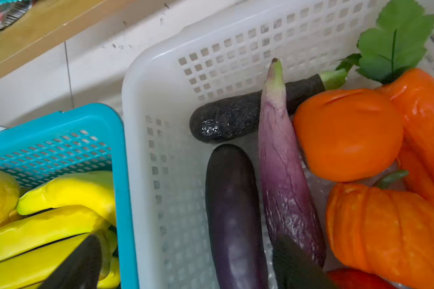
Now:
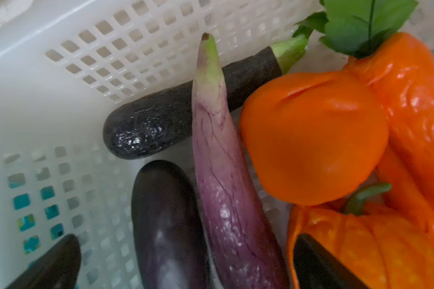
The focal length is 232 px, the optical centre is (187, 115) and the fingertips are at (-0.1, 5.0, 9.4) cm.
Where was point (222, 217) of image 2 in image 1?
[278, 179]
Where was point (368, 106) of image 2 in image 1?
[390, 112]
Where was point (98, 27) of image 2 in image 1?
[213, 47]
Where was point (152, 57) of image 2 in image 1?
[235, 72]
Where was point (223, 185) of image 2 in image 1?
[281, 156]
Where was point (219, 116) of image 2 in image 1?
[281, 110]
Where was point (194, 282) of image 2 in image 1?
[251, 230]
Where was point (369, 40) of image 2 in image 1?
[392, 73]
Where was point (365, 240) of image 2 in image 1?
[384, 199]
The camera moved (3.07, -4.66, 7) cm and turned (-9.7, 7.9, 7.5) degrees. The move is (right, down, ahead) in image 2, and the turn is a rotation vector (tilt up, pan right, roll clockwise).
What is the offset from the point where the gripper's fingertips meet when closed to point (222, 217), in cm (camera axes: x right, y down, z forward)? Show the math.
Same point in image 1: (278, 179)
Lens distortion: small
Corrected for the turn = (278, 179) rotated by (9.7, -7.9, -7.5) degrees = (245, 127)
Shift in y = 127 − 217 = -90 px
Pixels from centre = 127 − 115 = 12 px
Depth = (focal length × move down − pixels from centre × move ahead) / shift = (232 × (-4.66) − 12 × 7) / (-90) = (-1081.12 − 84) / (-90) = -1165.12 / (-90) = 12.9 cm
Right of the camera ≈ 1.9 cm
Down from the camera ≈ 5.3 cm
Offset = (right, down, depth) − fingertips = (1.9, 5.3, 12.9) − (-0.1, 5.0, 9.4) = (2.0, 0.3, 3.5) cm
Between the fingers? no
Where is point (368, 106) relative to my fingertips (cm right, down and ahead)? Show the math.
Same point in image 1: (390, 112)
Lens distortion: small
Corrected for the turn = (390, 112) rotated by (9.7, -7.9, -7.5) degrees = (339, 52)
Shift in y = 52 − 106 = -54 px
Pixels from centre = 52 − 115 = -63 px
Depth = (focal length × move down − pixels from centre × move ahead) / shift = (232 × (-4.66) − (-63) × 7) / (-54) = (-1081.12 − (-441)) / (-54) = -640.12 / (-54) = 11.9 cm
Right of the camera = (x − centre x) × depth / focal length = (368 − 187) × 11.9 / 232 = 9.3 cm
Down from the camera = (y − centre y) × depth / focal length = (106 − 115) × 11.9 / 232 = -0.5 cm
Offset = (right, down, depth) − fingertips = (9.3, -0.5, 11.9) − (-0.1, 5.0, 9.4) = (9.4, -5.5, 2.5) cm
Between the fingers? no
